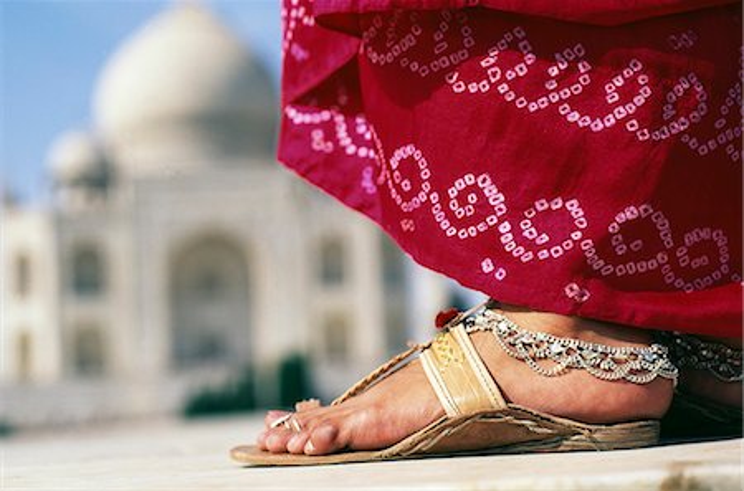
How far apart are the ankle bracelet at (574, 352) and the gold sandal at (488, 405) in real space, point to point? 59 millimeters
Depth estimate for the ankle bracelet at (574, 352), please. 1071 millimeters
I need the actual distance from the spot at (404, 194) to the spot at (581, 37), not the on-screen one. 141 millimeters
In this picture, how far from the camera is the gold sandal at (488, 405)? 1051 millimeters
